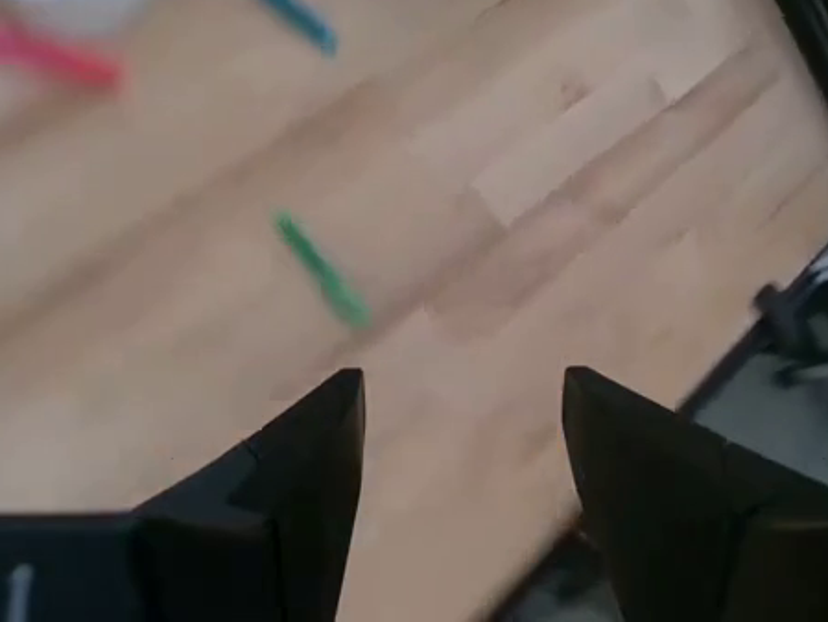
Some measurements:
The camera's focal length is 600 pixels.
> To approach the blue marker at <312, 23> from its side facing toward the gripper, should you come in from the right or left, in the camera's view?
right
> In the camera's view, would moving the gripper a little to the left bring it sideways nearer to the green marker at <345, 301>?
yes
